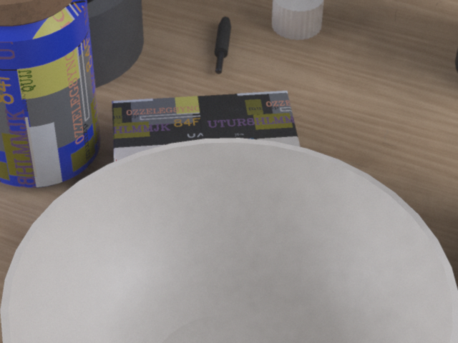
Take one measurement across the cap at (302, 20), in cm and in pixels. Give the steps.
Real span ≈ 3.0 cm
Opposite edges: (272, 20), (321, 20)
Apparent span = 321 - 272 = 49 px
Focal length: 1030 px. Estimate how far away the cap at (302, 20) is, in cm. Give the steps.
Distance = focal length × real span / apparent span = 1030 × 3.0 / 49 = 63.1 cm
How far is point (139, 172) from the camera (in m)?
0.456
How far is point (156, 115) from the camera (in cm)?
52.5
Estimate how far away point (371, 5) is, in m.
0.650
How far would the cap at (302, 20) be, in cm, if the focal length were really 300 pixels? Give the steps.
Distance = focal length × real span / apparent span = 300 × 3.0 / 49 = 18.4 cm
